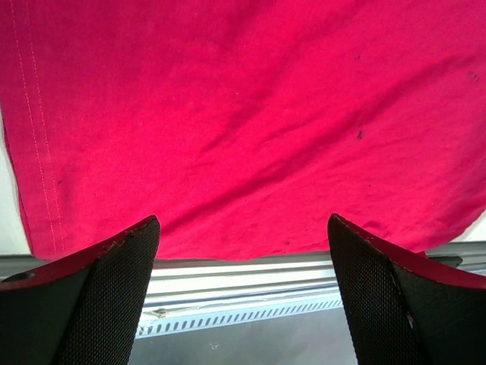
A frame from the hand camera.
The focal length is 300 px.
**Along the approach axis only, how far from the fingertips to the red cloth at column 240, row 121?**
About 0.107 metres.

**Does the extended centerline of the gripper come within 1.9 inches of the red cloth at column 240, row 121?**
Yes.

